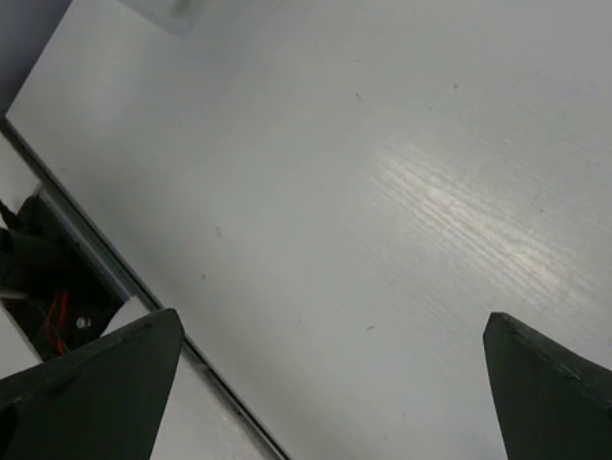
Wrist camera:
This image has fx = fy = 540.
- How far does the camera sit from point <235, 429>, in centimetres?
- Point <235, 429> sits about 39.8 centimeters away.
- How far does the camera sit from point <34, 203>, in centimetres?
- Point <34, 203> sits about 59.4 centimeters away.
- How far does the camera sit from point <204, 60>, in centimetres?
- Point <204, 60> sits about 51.8 centimeters away.
- How far does the camera sit from point <276, 359>, in centimetres?
- Point <276, 359> sits about 39.8 centimeters away.
- How far does the camera sit from point <350, 369>, in centimetres?
- Point <350, 369> sits about 36.4 centimeters away.
- How far does the camera sit from point <448, 129>, in centimetres?
- Point <448, 129> sits about 36.8 centimeters away.
- Between point <235, 429> and point <448, 129>, how far is it, in centimetres?
- Estimated: 26.7 centimeters.
